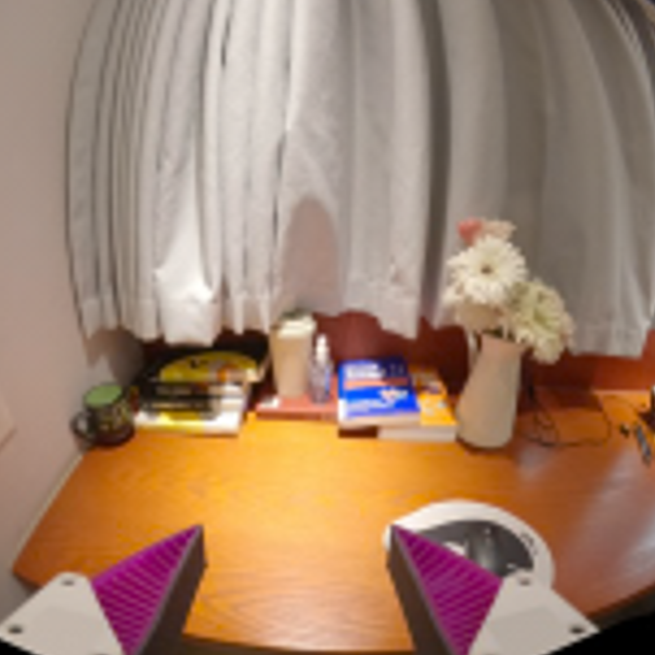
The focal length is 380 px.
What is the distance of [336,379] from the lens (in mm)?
797

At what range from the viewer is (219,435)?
2.166ft

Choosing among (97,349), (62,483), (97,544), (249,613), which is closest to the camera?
(249,613)

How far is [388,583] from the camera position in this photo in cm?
39.2

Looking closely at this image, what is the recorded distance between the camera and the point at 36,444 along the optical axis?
18.05 inches

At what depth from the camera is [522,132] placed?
2.040ft

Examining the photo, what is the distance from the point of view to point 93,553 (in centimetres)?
39.1

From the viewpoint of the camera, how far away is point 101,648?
0.050m

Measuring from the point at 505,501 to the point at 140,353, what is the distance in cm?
84.0

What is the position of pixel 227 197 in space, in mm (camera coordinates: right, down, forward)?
(-146, -203, 543)

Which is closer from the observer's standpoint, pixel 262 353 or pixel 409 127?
pixel 409 127

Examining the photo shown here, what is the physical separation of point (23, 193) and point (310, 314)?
22.16 inches

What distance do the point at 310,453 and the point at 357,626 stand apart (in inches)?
12.85

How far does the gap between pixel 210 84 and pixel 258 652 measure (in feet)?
2.546

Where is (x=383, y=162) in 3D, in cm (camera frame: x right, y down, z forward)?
(10.9, -30.9, 65.5)

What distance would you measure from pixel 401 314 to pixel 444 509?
32.2 cm

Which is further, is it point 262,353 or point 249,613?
point 262,353

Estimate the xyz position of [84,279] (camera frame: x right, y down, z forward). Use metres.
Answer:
(-0.434, -0.103, 0.585)

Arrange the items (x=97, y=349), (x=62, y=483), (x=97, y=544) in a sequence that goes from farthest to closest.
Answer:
(x=97, y=349) > (x=62, y=483) > (x=97, y=544)

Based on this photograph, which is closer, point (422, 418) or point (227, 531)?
point (227, 531)

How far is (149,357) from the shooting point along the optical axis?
85.6 centimetres

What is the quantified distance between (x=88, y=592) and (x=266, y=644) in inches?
14.22

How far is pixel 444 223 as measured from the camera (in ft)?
2.099
